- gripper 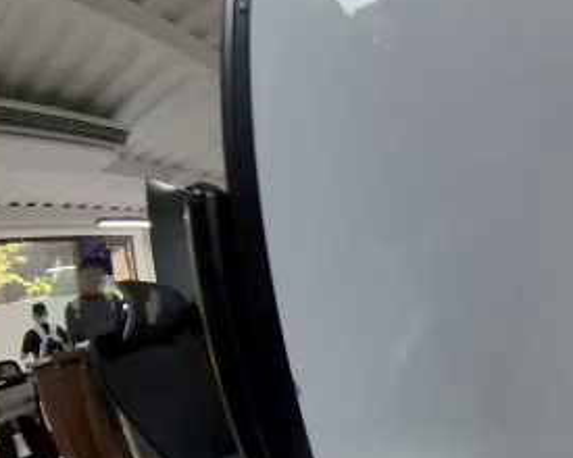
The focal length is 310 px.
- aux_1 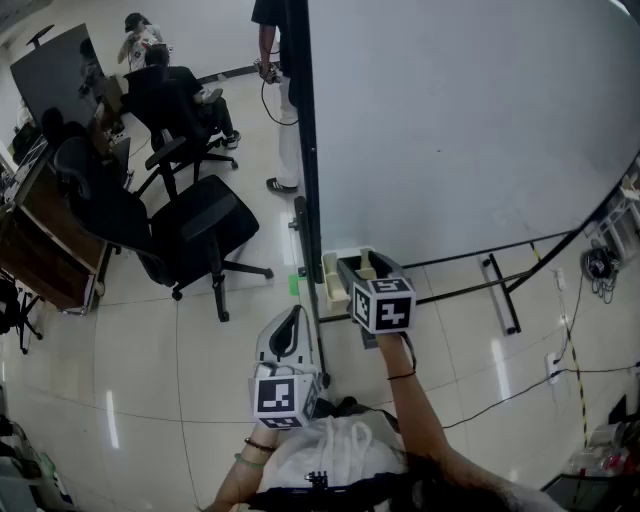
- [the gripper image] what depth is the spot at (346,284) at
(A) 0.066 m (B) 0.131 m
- (B)
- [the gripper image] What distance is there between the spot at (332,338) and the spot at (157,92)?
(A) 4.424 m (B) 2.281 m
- (A)
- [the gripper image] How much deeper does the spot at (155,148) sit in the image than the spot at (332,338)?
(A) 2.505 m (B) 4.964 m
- (B)
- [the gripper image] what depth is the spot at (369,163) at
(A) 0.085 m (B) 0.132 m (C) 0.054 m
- (B)
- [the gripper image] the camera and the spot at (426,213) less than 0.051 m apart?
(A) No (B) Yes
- (A)
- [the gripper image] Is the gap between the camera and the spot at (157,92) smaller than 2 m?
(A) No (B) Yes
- (A)
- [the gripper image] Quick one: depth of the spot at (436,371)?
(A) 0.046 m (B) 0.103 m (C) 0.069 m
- (B)
